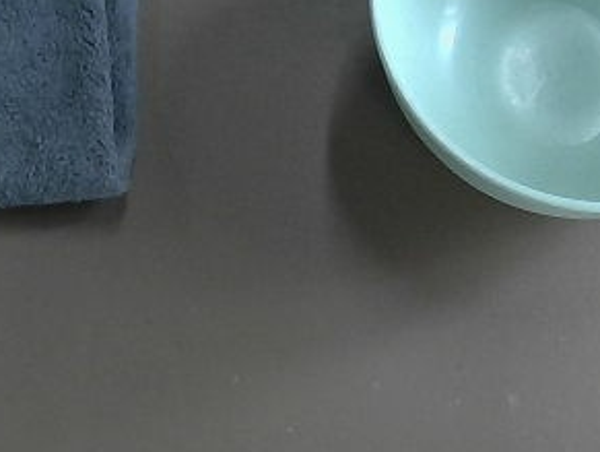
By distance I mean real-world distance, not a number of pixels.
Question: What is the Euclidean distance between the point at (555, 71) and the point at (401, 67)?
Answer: 6.9 centimetres

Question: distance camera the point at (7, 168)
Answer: 32.3 centimetres

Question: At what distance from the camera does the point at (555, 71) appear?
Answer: 33.4 centimetres

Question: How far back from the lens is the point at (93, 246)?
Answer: 32.8 centimetres

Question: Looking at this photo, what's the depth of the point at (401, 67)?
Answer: 29.7 centimetres

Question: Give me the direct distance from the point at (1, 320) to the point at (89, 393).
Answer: 3.8 centimetres

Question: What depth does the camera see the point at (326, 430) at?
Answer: 31.0 centimetres

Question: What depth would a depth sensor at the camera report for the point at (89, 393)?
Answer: 31.5 centimetres

